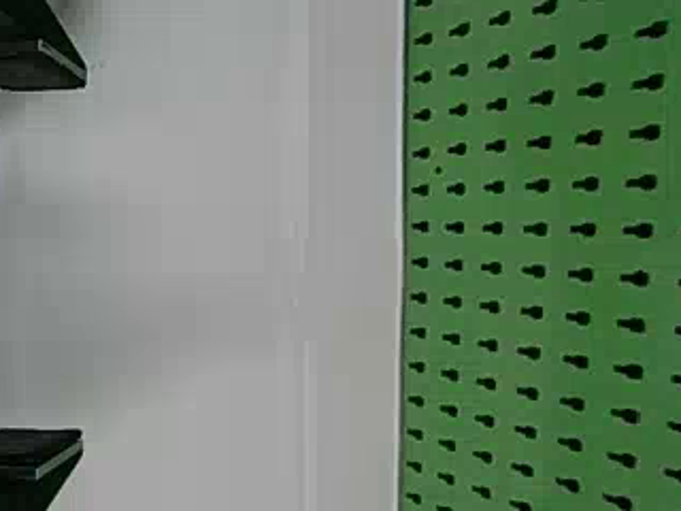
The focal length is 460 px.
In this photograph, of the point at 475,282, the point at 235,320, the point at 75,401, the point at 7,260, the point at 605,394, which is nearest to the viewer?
the point at 7,260

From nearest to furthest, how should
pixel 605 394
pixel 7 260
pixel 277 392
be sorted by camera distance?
pixel 7 260 < pixel 277 392 < pixel 605 394

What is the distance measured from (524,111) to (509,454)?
0.420m

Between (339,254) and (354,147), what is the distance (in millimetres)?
129

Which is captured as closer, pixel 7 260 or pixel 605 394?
pixel 7 260

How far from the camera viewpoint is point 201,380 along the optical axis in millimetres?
390

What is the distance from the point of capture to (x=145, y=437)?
35.0 centimetres

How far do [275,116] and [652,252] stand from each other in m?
0.405

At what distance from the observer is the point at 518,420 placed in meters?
0.579

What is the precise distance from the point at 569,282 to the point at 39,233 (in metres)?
0.520

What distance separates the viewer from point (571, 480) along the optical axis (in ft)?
1.795

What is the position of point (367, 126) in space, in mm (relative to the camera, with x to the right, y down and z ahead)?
(31, -158, 570)

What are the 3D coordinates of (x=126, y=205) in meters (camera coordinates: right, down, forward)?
(-0.158, -0.037, 0.329)

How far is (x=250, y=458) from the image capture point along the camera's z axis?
0.441 m

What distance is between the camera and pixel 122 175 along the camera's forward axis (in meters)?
0.326

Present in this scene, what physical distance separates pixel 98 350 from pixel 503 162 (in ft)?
1.584

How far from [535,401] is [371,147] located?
36.7 cm

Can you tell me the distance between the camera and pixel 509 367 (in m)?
0.582

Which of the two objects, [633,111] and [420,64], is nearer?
[633,111]

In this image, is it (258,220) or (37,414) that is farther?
(258,220)

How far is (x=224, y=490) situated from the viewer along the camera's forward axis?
1.378 ft

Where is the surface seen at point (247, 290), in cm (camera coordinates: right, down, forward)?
(-8.8, 3.3, 42.7)

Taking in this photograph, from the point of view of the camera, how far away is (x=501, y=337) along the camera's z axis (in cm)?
58.6
